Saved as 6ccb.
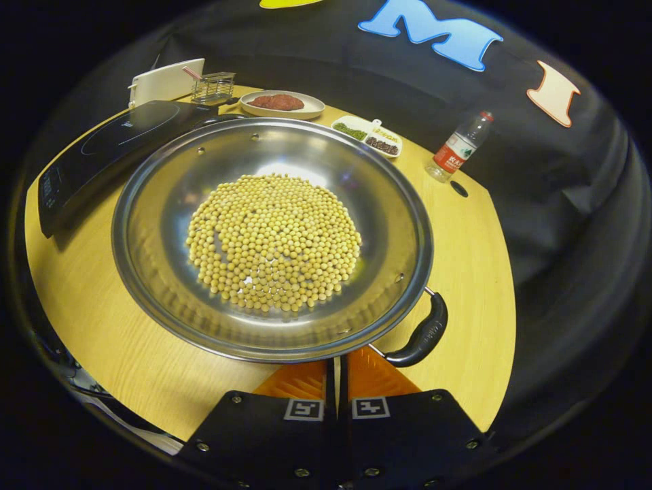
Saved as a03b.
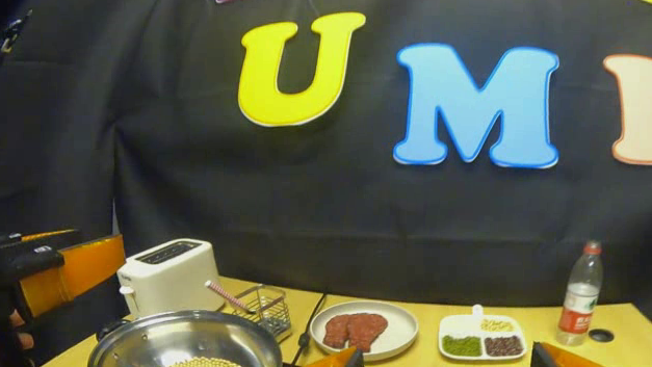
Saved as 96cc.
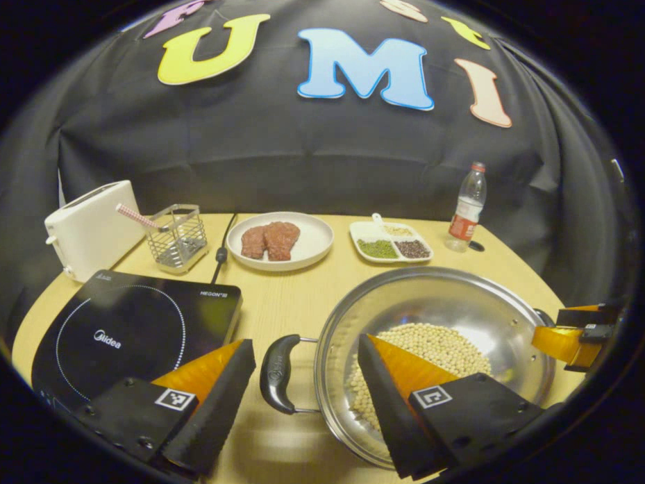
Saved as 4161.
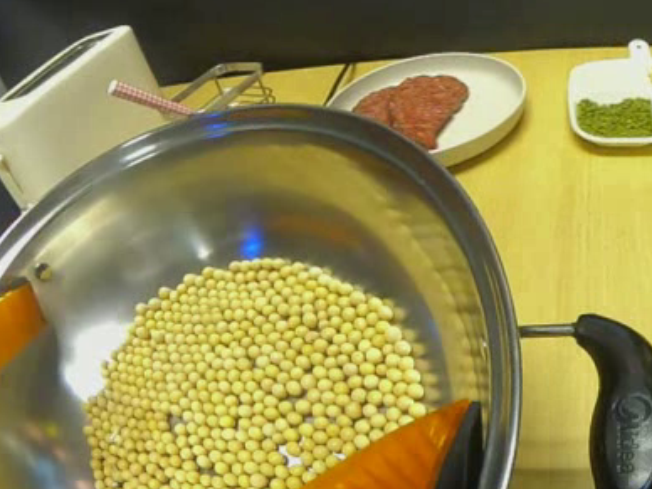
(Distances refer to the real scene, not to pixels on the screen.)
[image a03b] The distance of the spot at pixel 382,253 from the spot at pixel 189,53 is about 86.7 cm.
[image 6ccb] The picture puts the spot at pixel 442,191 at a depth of 39.7 cm.
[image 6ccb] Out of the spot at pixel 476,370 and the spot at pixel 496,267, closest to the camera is the spot at pixel 476,370.
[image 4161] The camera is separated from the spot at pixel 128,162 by 27.9 cm.
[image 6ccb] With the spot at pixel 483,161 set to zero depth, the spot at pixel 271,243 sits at -27.7 cm.
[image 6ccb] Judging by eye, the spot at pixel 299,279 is 17.4 cm from the camera.
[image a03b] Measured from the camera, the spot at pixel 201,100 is 88.9 cm away.
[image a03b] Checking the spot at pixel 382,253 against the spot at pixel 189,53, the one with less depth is the spot at pixel 382,253.
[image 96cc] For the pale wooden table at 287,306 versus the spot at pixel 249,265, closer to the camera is the pale wooden table at 287,306.
